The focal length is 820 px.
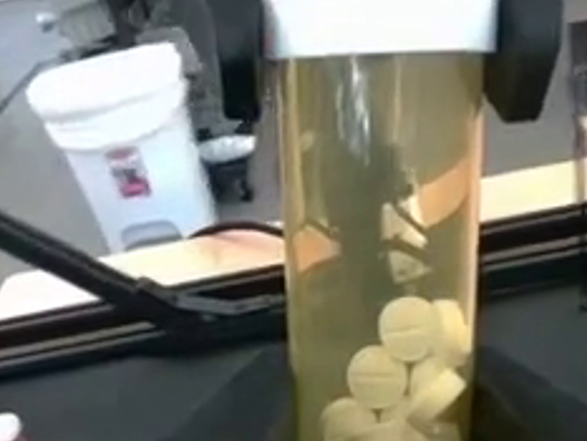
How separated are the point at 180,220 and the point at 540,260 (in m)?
2.028

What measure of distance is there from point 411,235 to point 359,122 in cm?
1.4

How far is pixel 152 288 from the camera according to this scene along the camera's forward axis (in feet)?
2.077

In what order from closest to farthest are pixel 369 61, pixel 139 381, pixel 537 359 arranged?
1. pixel 369 61
2. pixel 537 359
3. pixel 139 381

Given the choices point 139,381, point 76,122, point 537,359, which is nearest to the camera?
point 537,359

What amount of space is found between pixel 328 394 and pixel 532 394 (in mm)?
23

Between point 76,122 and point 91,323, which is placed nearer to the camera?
point 91,323

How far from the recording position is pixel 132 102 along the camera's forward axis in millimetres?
2332

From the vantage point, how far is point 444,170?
0.286 ft

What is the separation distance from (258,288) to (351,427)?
58.1 centimetres

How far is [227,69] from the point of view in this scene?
84mm

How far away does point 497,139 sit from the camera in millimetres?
2828

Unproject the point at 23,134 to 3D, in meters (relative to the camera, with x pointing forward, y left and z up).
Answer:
(3.801, 1.262, 0.399)

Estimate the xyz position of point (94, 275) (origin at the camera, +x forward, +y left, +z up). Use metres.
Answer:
(0.620, 0.152, -0.043)

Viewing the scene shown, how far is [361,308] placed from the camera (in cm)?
9.0

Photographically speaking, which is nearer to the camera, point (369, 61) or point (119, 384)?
point (369, 61)

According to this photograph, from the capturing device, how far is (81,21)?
2615mm

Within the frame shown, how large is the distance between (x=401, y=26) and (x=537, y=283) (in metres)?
0.565

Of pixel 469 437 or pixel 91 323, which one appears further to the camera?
pixel 91 323

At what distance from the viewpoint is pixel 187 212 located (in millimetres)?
2571

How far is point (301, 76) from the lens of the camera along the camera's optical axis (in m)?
0.085

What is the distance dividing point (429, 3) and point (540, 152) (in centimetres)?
268.6

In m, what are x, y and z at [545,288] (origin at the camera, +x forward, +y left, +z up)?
(0.607, -0.189, -0.051)
